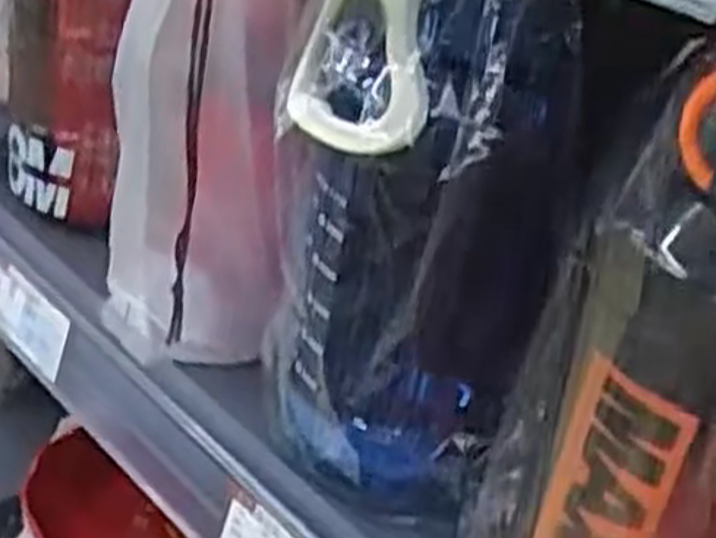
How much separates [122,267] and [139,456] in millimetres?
88

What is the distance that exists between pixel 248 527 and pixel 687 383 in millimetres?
206

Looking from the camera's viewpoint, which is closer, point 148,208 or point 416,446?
point 416,446

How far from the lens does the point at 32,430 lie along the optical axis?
0.817 metres

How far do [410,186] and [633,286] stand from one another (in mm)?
82

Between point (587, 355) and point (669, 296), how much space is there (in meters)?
0.031

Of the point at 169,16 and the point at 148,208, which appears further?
the point at 148,208

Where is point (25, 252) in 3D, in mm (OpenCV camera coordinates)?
(-168, -8, 557)

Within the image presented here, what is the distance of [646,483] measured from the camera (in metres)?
0.316

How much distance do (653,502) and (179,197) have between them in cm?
24.0

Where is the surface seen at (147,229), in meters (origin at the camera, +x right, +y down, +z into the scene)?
(-0.094, -0.018, 0.496)

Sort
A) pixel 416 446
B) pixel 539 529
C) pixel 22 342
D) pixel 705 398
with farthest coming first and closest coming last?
pixel 22 342, pixel 416 446, pixel 539 529, pixel 705 398

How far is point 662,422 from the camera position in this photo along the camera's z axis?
305mm

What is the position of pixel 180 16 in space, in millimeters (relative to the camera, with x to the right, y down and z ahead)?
(-68, -97, 429)

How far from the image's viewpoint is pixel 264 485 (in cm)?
44.1

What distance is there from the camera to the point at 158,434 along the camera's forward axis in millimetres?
488

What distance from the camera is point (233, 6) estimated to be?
429 mm

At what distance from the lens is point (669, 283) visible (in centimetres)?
30.0

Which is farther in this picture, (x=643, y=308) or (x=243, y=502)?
(x=243, y=502)

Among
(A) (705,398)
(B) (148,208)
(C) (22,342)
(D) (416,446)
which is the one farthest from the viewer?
(C) (22,342)

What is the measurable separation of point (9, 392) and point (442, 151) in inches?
22.53

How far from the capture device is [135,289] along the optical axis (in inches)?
19.89

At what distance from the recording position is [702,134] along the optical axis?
0.914 ft
